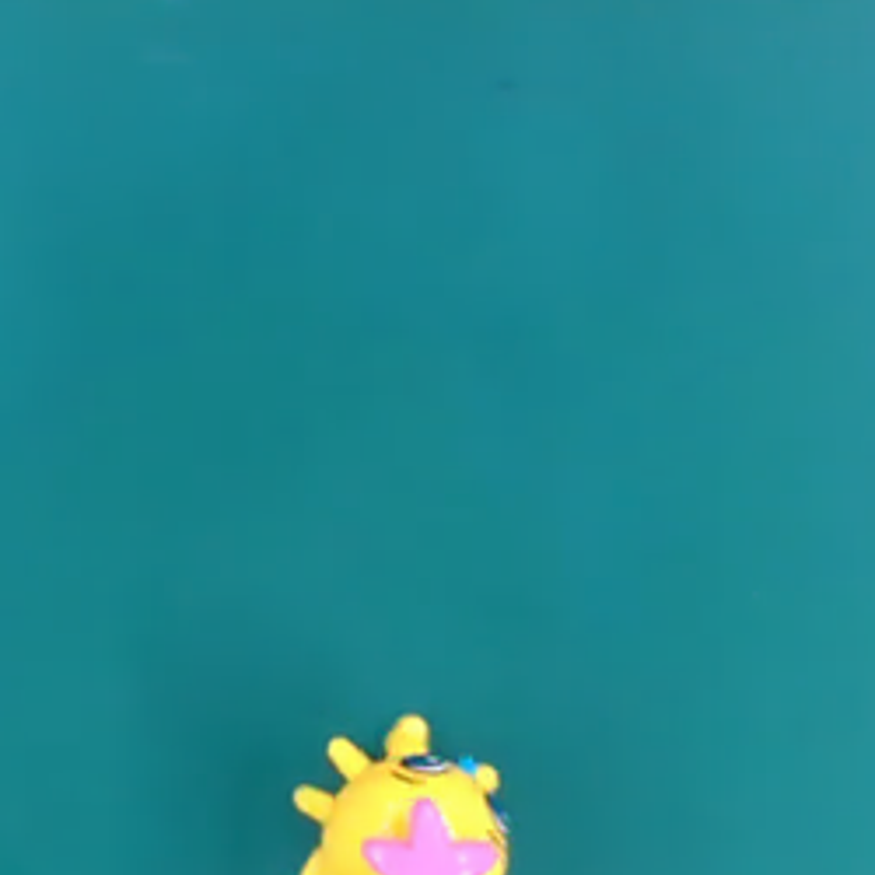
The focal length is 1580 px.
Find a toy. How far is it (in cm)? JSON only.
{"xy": [414, 841], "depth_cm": 41.4}
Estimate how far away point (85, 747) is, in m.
0.451
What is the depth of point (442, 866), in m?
0.413
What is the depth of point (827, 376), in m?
0.450
